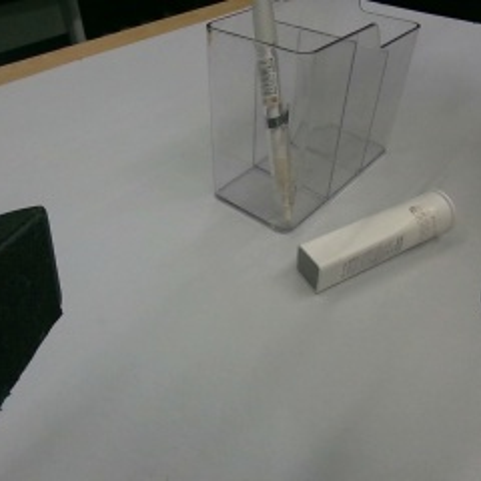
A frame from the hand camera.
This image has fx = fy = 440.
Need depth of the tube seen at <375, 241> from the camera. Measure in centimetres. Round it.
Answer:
22 centimetres
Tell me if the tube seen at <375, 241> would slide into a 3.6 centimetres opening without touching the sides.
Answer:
yes
